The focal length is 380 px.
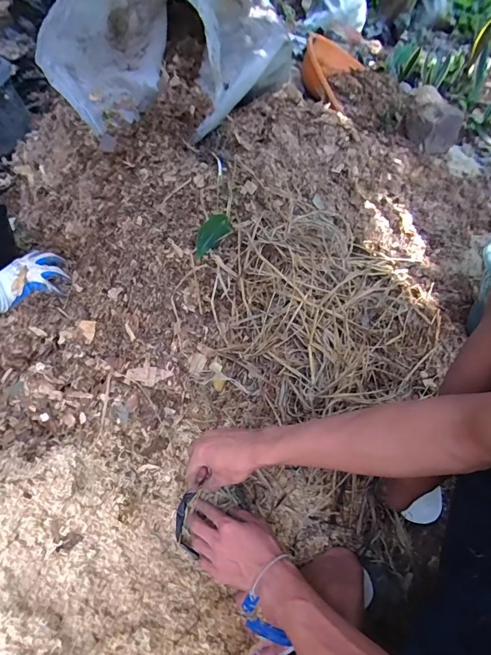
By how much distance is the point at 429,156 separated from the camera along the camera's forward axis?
1.387 meters

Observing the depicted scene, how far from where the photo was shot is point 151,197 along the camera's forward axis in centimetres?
68.0

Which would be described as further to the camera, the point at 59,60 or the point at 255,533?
the point at 59,60

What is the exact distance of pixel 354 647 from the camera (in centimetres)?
34.2

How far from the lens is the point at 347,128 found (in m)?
0.959

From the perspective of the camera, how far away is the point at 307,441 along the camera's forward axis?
1.513 feet

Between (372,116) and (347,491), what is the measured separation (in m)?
1.400

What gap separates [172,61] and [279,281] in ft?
2.204

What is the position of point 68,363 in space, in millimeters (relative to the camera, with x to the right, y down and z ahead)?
(-311, 67, 669)

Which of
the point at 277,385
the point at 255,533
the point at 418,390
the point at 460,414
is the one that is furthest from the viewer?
the point at 418,390

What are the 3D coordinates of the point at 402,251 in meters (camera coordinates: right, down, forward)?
(0.393, -0.184, 0.944)

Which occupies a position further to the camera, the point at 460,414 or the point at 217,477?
the point at 217,477

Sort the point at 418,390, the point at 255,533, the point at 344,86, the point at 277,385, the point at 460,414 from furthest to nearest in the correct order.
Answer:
the point at 344,86 → the point at 418,390 → the point at 277,385 → the point at 255,533 → the point at 460,414

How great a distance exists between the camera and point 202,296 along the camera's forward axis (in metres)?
0.660

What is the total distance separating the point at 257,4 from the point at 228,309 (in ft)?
3.338

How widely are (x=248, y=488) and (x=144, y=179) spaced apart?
0.582m

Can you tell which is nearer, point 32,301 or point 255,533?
point 255,533

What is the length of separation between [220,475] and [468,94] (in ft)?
8.973

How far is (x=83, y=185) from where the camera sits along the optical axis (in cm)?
86.7

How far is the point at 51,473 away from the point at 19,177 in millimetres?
895

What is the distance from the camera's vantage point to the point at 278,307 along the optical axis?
702mm

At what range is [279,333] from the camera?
68.0 centimetres

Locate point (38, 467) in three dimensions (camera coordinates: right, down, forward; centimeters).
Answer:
(-32.0, 21.9, 57.4)
